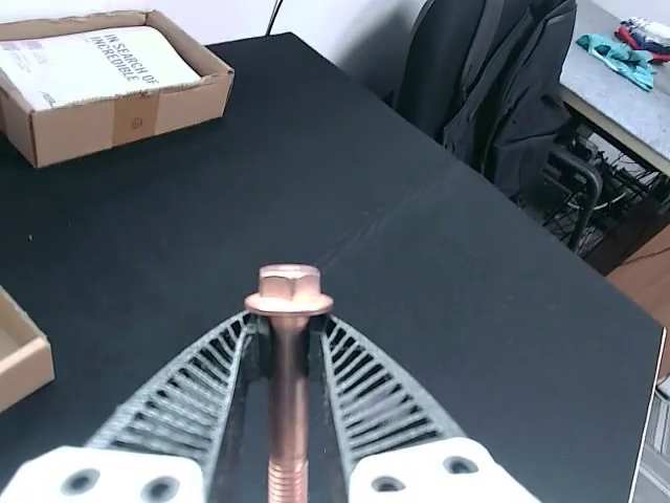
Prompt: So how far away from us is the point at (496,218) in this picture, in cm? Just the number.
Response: 57.4

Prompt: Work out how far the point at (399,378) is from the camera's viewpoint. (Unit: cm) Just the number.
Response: 9.9

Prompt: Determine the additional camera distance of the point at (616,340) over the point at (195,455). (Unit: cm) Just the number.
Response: 42.5

